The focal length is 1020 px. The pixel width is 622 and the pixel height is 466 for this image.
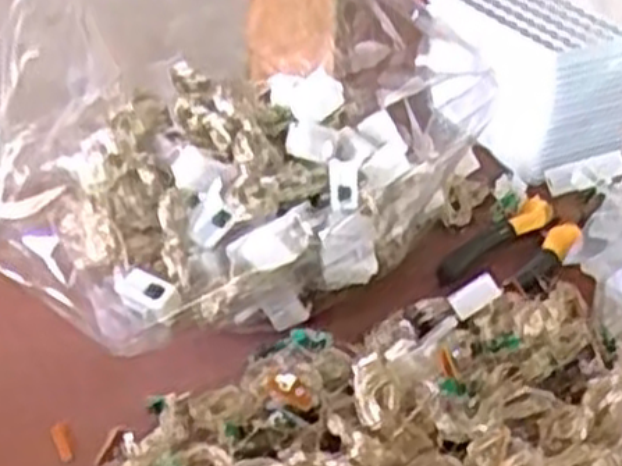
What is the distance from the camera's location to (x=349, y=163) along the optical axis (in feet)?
1.815

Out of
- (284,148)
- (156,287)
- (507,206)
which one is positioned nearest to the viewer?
(156,287)

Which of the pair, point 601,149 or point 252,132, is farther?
point 601,149

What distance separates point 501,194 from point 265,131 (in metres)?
0.184

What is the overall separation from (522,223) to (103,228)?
24.8 centimetres

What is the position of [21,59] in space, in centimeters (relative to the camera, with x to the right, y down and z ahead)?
(-13.2, -8.0, 50.3)

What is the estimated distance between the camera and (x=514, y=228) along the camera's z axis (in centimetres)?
62.1

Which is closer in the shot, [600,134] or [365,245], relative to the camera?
[365,245]

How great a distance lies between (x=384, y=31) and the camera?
0.543 metres

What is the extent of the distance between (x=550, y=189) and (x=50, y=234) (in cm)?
31.8

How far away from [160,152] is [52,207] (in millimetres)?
93

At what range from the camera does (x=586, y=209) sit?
652mm

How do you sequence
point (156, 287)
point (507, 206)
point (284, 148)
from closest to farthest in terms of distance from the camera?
point (156, 287) < point (284, 148) < point (507, 206)

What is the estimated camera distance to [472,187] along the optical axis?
0.663 metres

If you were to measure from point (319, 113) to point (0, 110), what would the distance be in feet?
0.516

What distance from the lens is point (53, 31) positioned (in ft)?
1.661

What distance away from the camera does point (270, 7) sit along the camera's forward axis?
0.638 metres

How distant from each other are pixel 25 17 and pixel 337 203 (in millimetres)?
170

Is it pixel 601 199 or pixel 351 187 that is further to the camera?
pixel 601 199

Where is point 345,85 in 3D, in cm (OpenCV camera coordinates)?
(2.0, -8.0, 56.1)

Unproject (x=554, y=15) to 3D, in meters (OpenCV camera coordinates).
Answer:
(0.172, -0.154, 0.710)

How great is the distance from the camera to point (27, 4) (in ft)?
1.549

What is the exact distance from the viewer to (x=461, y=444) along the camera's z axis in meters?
0.438
